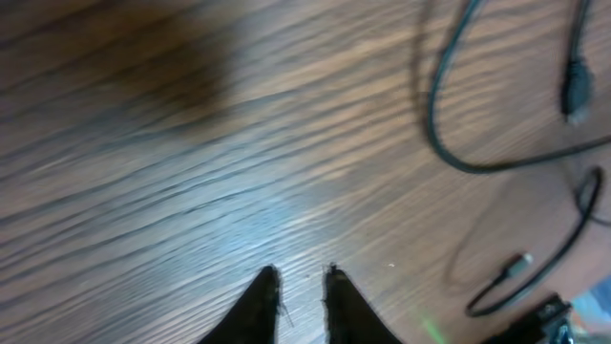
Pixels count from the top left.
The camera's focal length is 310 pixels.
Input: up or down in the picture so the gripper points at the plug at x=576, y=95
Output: up
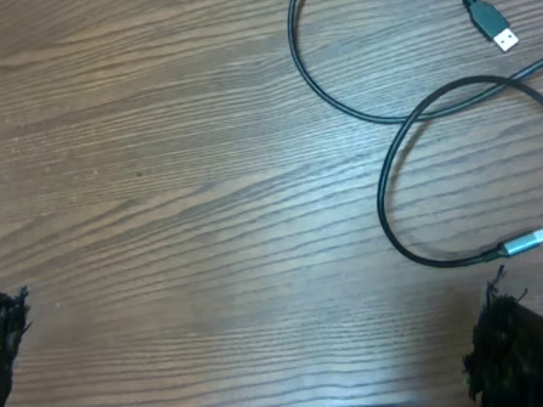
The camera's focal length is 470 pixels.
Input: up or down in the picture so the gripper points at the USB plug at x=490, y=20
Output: up
